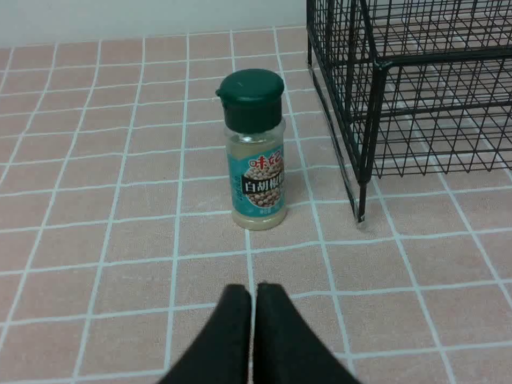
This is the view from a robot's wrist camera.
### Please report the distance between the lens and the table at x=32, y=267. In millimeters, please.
311 millimeters

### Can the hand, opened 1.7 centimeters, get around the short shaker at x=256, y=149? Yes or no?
No

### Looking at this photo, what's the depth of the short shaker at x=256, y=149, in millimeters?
283 millimeters

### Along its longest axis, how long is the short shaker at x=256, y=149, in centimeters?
10.7 centimeters

